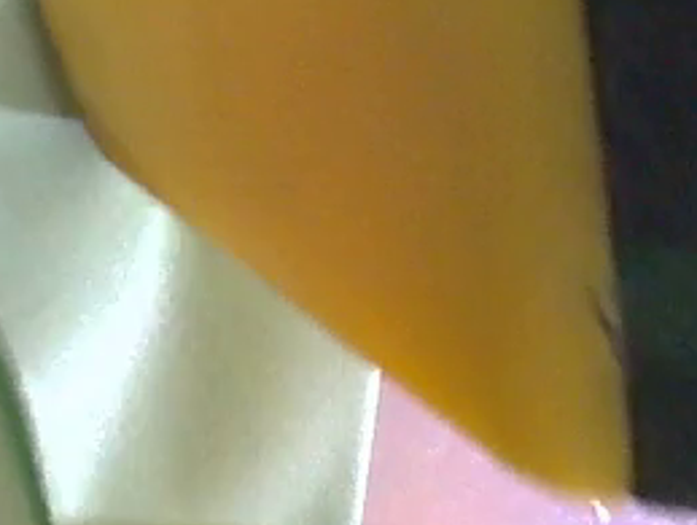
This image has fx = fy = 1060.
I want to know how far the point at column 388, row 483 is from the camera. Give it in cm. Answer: 10.0
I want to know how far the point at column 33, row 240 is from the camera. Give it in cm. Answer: 6.8
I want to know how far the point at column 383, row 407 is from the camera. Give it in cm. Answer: 9.8
